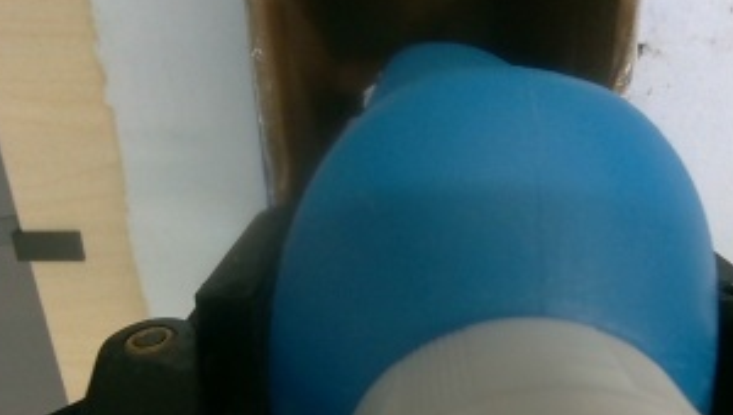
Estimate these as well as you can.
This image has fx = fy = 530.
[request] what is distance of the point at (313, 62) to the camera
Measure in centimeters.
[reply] about 22 cm
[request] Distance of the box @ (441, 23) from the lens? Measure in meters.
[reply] about 0.29 m
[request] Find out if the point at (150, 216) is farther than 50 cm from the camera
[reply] no
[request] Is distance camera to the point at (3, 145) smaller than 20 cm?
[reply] no
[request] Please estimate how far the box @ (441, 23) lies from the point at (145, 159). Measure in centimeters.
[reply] about 19 cm
